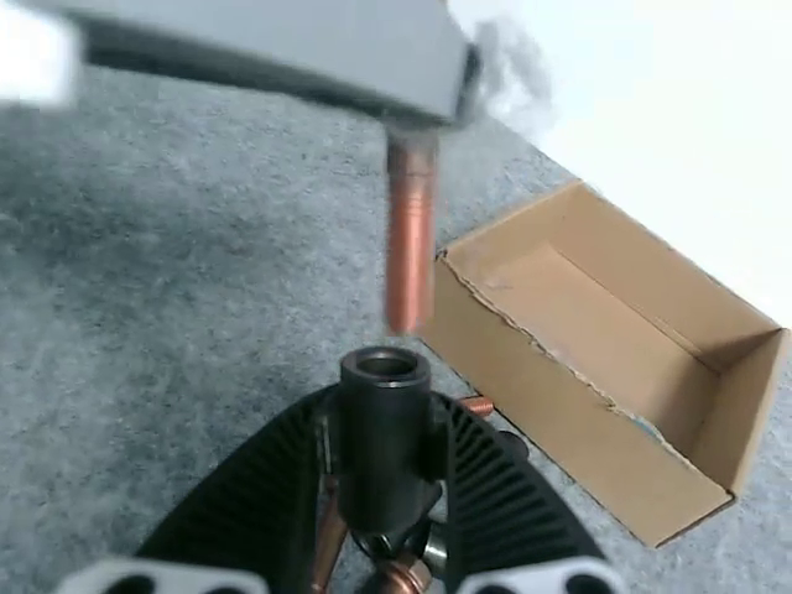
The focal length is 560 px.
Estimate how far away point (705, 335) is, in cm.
33.8
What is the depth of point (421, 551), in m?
0.19
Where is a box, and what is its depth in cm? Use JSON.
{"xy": [594, 359], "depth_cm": 31.3}
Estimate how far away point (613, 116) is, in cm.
44.7
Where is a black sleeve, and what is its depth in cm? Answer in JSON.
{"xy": [384, 426], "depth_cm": 11.3}
